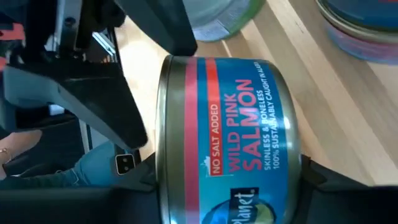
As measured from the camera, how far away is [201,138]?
6.3 cm

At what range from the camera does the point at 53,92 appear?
106mm

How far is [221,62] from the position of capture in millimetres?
79

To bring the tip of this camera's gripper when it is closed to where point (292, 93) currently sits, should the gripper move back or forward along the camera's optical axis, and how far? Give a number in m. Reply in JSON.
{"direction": "forward", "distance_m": 0.029}

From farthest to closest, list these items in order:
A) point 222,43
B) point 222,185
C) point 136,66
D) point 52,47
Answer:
point 136,66, point 222,43, point 52,47, point 222,185

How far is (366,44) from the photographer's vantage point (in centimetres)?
10.5

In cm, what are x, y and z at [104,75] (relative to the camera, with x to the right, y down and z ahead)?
(-5.5, -2.2, 11.9)

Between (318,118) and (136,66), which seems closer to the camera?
(318,118)

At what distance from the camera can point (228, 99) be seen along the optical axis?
67 mm

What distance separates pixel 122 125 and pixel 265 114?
6.4cm

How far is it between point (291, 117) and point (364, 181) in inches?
3.35

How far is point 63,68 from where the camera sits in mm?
111

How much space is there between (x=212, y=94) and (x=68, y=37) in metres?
0.104

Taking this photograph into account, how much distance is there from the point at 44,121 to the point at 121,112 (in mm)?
86

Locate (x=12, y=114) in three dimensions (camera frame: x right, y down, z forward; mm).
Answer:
(-115, 2, 125)

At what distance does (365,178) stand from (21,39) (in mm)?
208

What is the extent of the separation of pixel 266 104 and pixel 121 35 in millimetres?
586

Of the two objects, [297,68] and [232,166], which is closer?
[232,166]

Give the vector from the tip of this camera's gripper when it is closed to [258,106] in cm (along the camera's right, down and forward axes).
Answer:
(0.9, -2.1, -4.3)

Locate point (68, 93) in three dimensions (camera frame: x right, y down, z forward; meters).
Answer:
(-0.065, -0.010, 0.101)

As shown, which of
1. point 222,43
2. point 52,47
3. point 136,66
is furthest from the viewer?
point 136,66

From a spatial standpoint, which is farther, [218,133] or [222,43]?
[222,43]

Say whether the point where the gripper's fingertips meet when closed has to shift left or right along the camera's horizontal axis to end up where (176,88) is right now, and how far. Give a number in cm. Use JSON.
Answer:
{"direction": "left", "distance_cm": 1.8}

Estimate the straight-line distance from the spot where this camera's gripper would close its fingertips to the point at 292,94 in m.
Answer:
0.068

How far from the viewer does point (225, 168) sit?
6.1cm

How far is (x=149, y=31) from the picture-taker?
0.229ft

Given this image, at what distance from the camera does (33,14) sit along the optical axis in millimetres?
108
